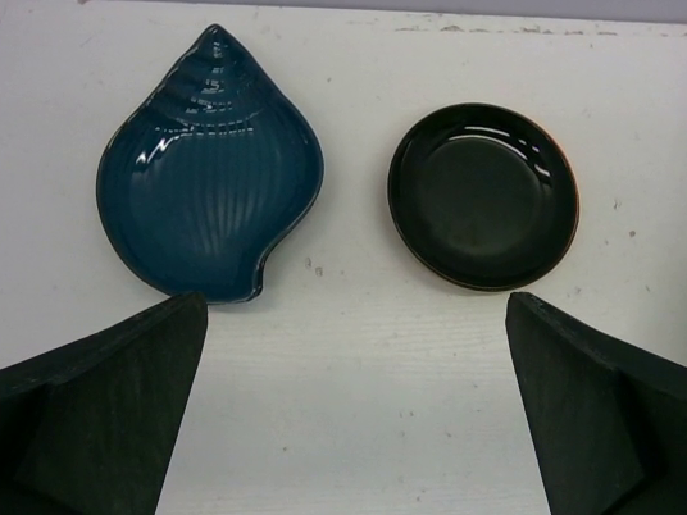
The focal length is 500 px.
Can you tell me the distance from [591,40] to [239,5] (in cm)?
32.3

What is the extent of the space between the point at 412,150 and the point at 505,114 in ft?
0.277

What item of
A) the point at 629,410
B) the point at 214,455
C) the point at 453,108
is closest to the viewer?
the point at 629,410

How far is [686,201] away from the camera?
0.407 m

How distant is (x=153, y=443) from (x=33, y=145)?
1.274 ft

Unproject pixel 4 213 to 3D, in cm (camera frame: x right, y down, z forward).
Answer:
(-26.6, -3.5, 40.5)

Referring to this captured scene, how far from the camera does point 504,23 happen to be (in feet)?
1.458

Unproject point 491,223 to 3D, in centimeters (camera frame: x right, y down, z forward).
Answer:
(11.4, -2.6, 38.0)

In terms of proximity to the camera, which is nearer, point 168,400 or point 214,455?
point 168,400

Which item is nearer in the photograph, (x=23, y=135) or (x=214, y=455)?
(x=214, y=455)

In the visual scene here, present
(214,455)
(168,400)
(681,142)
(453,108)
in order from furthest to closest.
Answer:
(681,142) > (453,108) > (214,455) > (168,400)

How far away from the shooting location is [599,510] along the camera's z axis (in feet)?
0.288

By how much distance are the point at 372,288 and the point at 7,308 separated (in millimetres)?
276

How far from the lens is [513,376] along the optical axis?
37.6 cm

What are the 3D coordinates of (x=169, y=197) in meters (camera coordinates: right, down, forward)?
(-0.124, -0.043, 0.366)

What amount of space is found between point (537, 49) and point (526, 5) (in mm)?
40

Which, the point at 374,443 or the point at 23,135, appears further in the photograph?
the point at 23,135

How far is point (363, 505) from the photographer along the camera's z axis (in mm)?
357

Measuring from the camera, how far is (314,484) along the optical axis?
1.183ft

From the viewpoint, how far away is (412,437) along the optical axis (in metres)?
0.367

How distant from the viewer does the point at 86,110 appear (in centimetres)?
42.4

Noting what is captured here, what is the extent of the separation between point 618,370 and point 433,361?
11.94 inches

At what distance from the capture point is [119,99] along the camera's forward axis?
426mm
